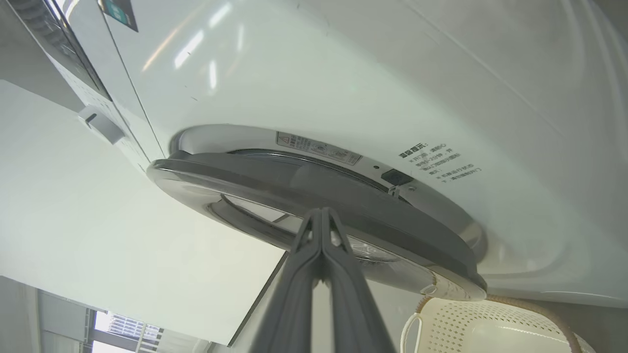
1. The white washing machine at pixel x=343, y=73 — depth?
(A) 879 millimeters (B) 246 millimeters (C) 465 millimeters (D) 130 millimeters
D
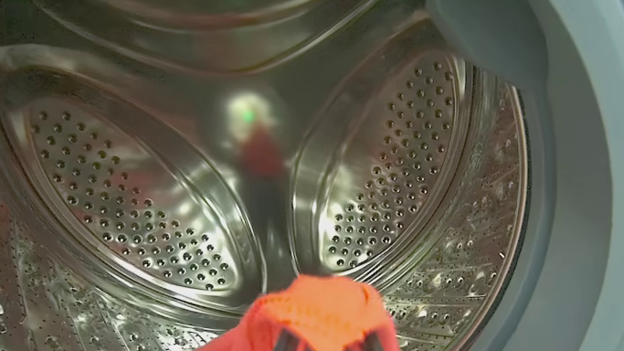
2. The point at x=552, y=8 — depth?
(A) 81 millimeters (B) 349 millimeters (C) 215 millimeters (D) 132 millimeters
D
